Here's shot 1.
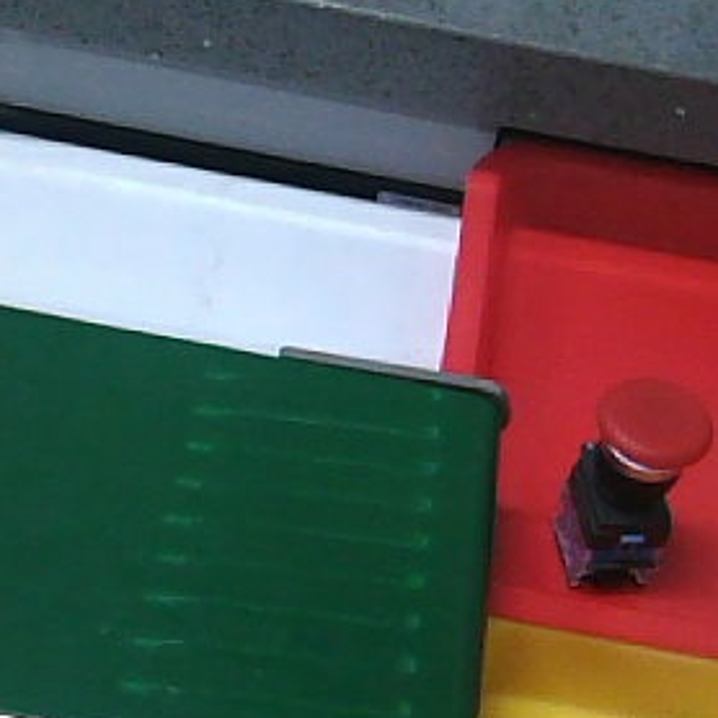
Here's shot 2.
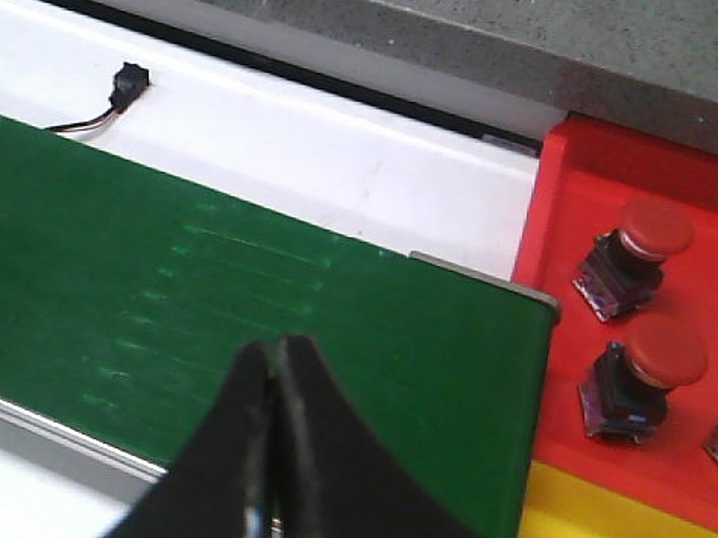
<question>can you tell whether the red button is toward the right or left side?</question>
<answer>Right</answer>
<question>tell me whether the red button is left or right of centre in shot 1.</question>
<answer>Right</answer>
